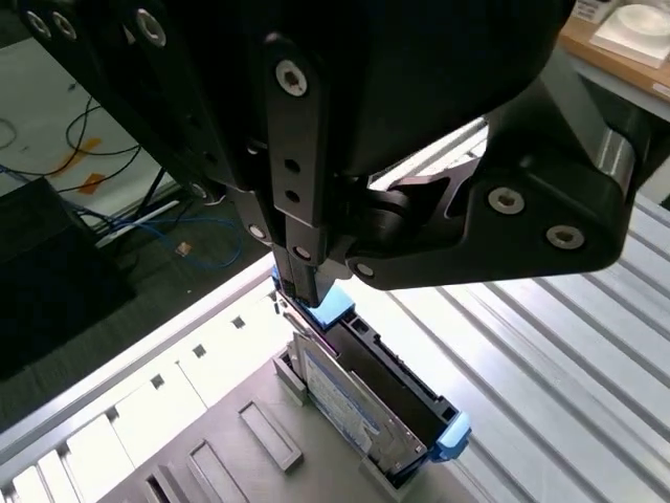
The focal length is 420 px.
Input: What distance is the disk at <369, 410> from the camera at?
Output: around 19.8 cm
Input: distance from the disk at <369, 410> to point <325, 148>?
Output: around 15.4 cm
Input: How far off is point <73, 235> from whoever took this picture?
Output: around 99.4 cm
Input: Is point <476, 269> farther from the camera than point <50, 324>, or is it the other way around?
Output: point <50, 324>
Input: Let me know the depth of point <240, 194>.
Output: around 11.1 cm
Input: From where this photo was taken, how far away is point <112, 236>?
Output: around 110.5 cm
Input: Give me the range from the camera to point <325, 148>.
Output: around 7.8 cm
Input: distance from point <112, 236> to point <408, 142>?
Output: around 119.8 cm
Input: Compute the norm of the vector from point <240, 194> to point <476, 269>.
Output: around 6.3 cm
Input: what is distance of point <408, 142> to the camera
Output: around 7.6 cm
